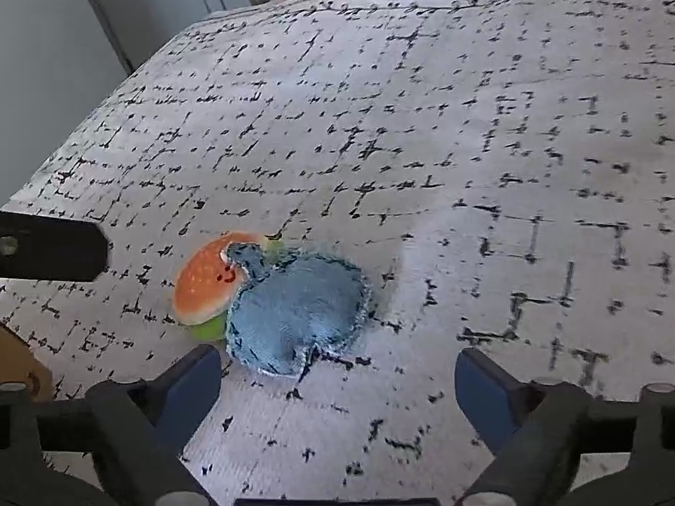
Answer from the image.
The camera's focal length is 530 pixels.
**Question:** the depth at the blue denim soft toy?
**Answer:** 220 mm

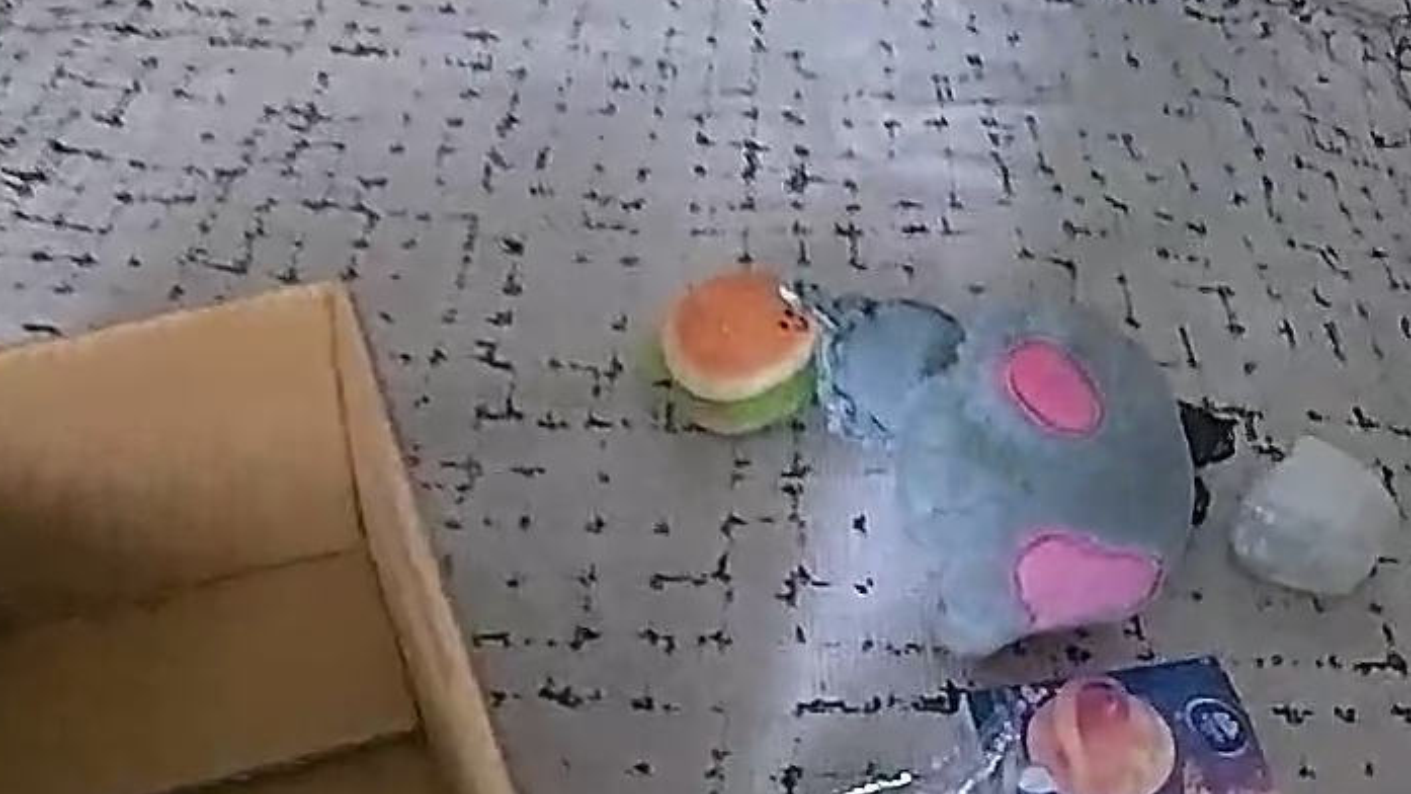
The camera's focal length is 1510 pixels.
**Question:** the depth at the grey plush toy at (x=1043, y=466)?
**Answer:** 368 mm

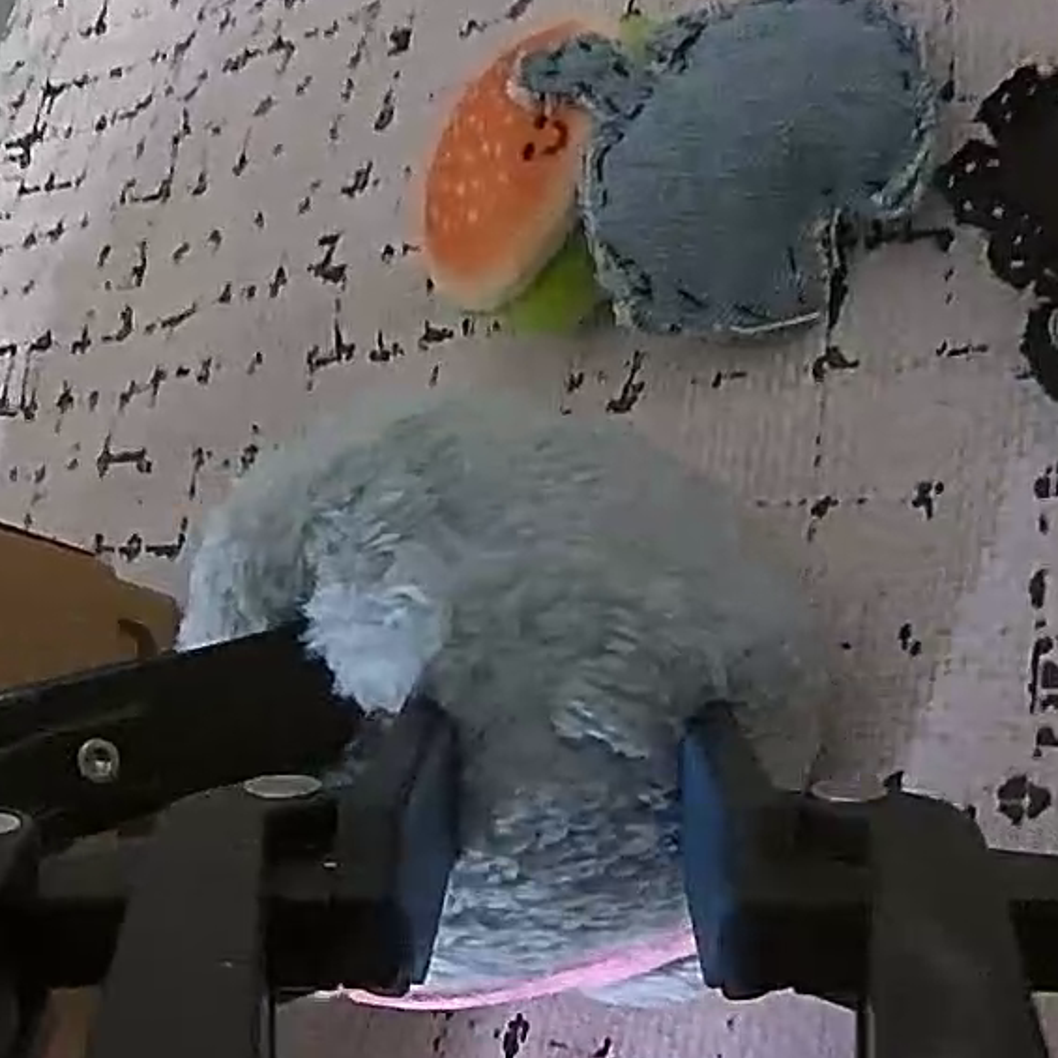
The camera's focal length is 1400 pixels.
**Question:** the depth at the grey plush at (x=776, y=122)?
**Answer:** 215 mm

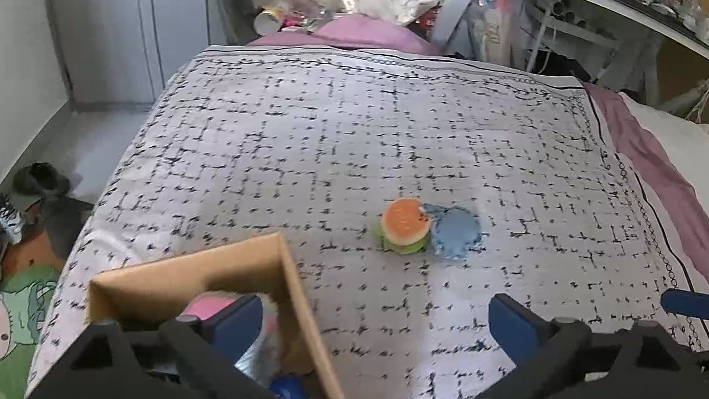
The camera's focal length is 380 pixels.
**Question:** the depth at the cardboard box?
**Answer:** 245 mm

